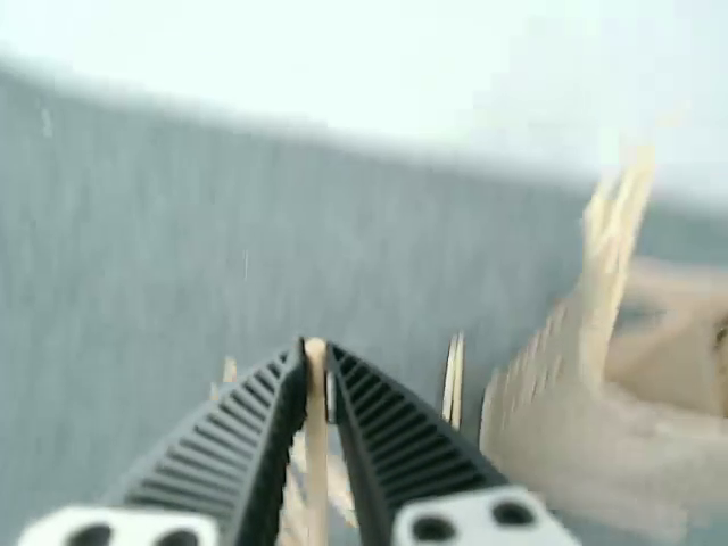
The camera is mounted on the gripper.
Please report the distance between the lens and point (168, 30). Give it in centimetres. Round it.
Point (168, 30) sits about 46 cm away.
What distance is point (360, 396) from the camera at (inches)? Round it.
That's 4 in.
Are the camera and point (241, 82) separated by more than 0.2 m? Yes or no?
Yes
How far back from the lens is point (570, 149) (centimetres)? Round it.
I'd estimate 48 cm.
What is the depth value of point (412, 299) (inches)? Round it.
Looks like 16 in.
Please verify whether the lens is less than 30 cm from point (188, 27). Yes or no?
No
